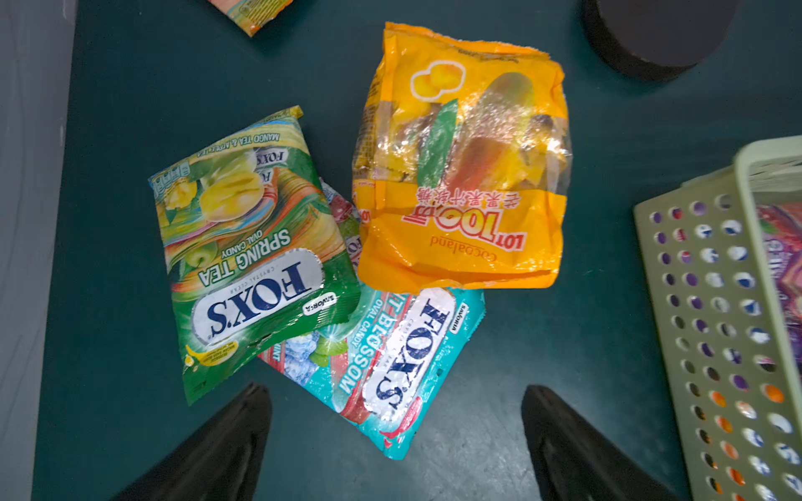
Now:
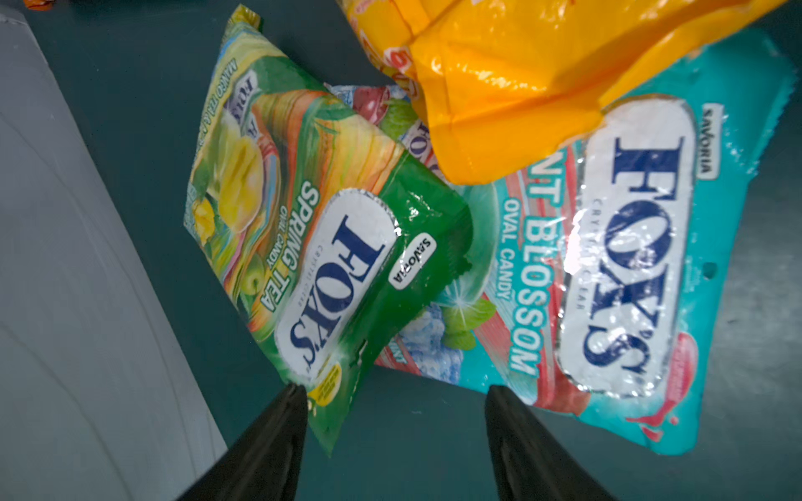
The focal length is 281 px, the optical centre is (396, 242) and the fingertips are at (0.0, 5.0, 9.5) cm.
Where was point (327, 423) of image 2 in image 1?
[205, 378]
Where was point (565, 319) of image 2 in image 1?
[376, 368]
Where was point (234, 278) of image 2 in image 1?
[183, 247]
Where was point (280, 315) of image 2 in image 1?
[211, 291]
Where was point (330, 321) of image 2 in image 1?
[251, 313]
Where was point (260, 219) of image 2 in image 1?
[233, 224]
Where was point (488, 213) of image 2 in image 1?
[367, 300]
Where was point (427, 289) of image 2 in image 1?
[319, 322]
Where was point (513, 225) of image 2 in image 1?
[375, 312]
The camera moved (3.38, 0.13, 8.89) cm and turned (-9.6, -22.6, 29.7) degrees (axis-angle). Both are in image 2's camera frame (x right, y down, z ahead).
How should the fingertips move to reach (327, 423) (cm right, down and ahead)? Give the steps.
Match in image 1: (205, 378)
Lens distortion: small, but non-square pixels can throw off triangulation
Depth ≈ 12.8 cm
Right of the camera ≈ -3.2 cm
Down from the camera ≈ 7.7 cm
Offset = (right, down, depth) − fingertips = (-3.2, 7.7, 12.8) − (0.0, 5.0, 9.5) = (-3.2, 2.7, 3.3) cm
Would the fingertips close on that exact spot? no
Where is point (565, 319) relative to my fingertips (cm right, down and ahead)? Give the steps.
Match in image 1: (376, 368)
Lens distortion: small, but non-square pixels can throw off triangulation
Depth ≈ 10.3 cm
Right of the camera ≈ 6.2 cm
Down from the camera ≈ 2.6 cm
Offset = (right, down, depth) − fingertips = (6.2, 2.6, 10.3) − (0.0, 5.0, 9.5) = (6.2, -2.4, 0.8) cm
Would the fingertips close on that exact spot? no
